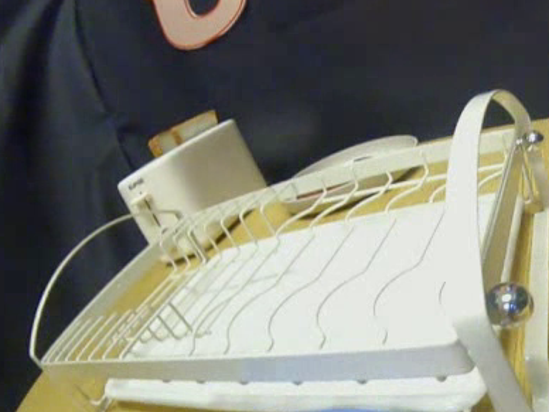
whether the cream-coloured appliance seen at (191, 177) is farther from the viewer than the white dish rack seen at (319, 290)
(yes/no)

Yes

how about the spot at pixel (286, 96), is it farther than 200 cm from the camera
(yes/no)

No

